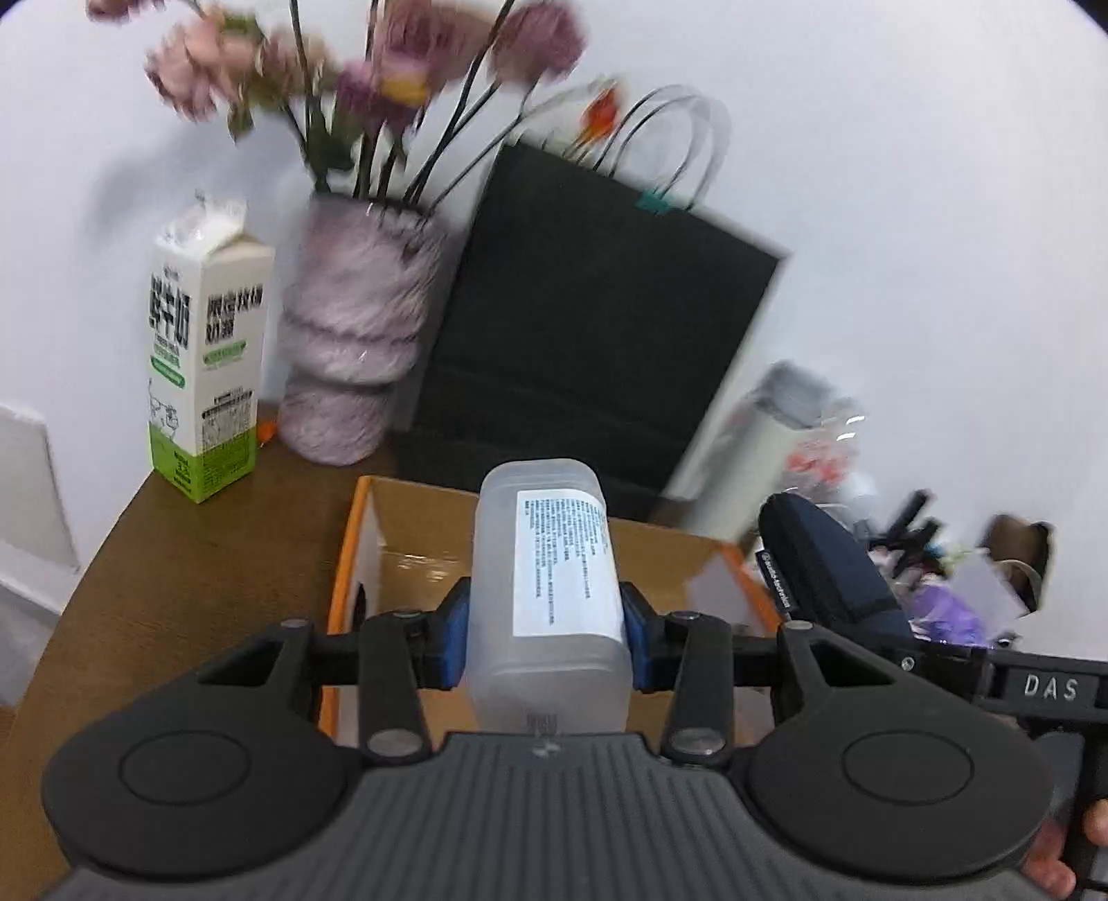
spatial distance the milk carton at (201, 368) to the white label at (548, 597)	30 cm
the black paper bag at (589, 326) distance from lens	42 cm
the brown table at (181, 576) depth value	29 cm
the brown table at (181, 576) to the open cardboard box at (409, 555) straight line	18 cm
